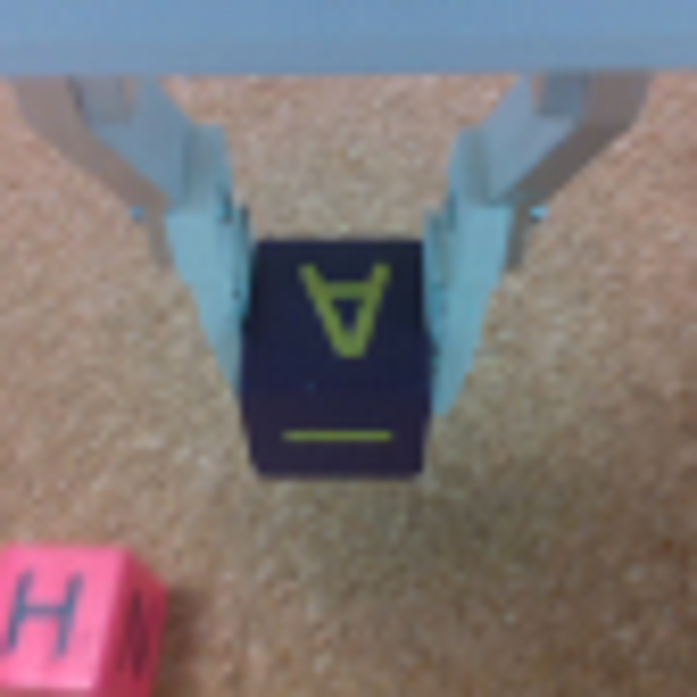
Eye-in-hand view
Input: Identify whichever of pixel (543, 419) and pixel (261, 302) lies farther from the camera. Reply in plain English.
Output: My answer is pixel (543, 419).
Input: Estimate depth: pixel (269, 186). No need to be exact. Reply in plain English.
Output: 32 cm, roughly.
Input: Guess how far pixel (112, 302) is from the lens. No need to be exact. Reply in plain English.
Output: Maybe 30 cm.
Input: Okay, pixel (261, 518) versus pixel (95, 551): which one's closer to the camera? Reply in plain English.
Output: That's pixel (95, 551).
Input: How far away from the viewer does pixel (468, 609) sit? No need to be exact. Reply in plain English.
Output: It's 24 cm away.
